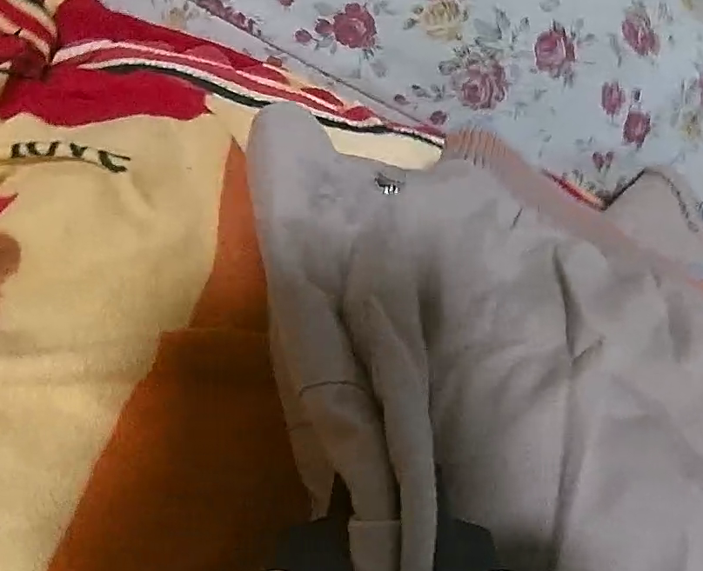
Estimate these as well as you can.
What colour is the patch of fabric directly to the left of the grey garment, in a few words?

Orange-brown

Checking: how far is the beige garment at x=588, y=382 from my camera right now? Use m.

0.128 metres

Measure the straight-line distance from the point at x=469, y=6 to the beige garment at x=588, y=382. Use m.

0.220 metres

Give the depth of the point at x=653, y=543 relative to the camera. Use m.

0.106 metres

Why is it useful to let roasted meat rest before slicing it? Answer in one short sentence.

Resting helps the meat keep more of its juices when it is cut.

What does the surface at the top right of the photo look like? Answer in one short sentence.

It is a pale fabric printed with pink and yellow flowers.

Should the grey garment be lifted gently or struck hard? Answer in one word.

Gently

